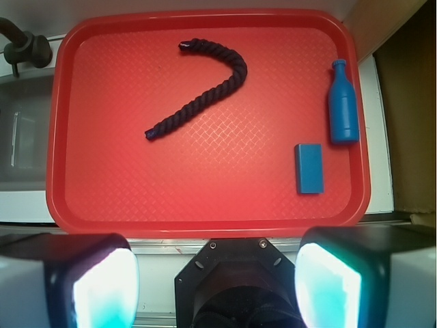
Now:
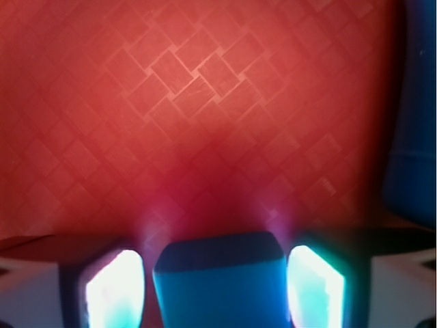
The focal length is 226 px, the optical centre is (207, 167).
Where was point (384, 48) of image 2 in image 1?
[323, 110]
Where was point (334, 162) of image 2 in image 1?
[314, 135]
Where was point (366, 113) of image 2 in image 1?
[320, 124]
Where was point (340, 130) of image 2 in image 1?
[315, 128]
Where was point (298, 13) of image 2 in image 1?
[302, 106]
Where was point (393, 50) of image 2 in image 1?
[325, 110]
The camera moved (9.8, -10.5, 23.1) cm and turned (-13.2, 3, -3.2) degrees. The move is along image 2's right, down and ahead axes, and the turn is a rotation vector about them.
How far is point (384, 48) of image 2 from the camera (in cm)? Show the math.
Match in image 1: (323, 110)
Lens distortion: too large to triangulate
Depth by eye ≈ 6.4 cm
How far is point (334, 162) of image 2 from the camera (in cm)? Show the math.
Match in image 1: (314, 135)
Lens distortion: small
With the camera's turn undone = (314, 135) rotated by (13.2, -3, 3.2) degrees = (309, 87)
Disparity in y = 87 - 162 = -75 px
Pixels from centre = 87 - 167 = -80 px
Depth = (focal length × move down - pixels from centre × move ahead) / disparity = (226 × (-10.5) - (-80) × 23.1) / (-75) = (-2373 - (-1848)) / (-75) = -525 / (-75) = 7.0 cm
